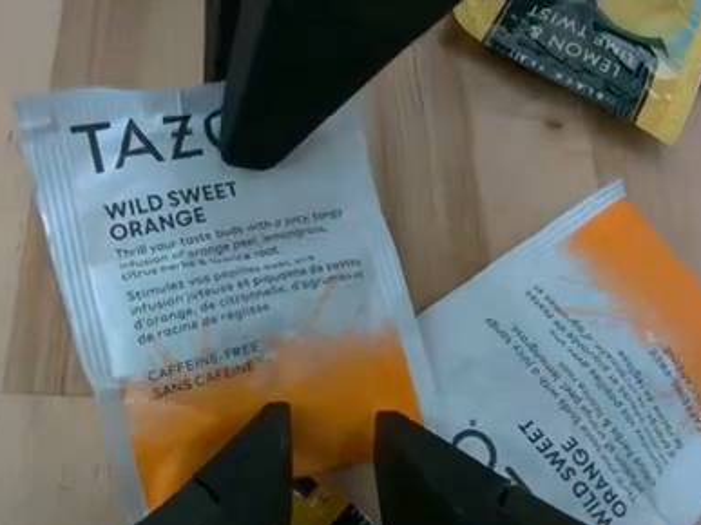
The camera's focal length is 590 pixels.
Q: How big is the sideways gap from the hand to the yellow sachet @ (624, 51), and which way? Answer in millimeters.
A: right by 72 millimeters
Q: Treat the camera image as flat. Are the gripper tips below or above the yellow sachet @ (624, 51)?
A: below
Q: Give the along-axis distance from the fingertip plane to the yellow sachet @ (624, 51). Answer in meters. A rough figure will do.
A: 0.06 meters
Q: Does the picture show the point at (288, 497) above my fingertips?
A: no
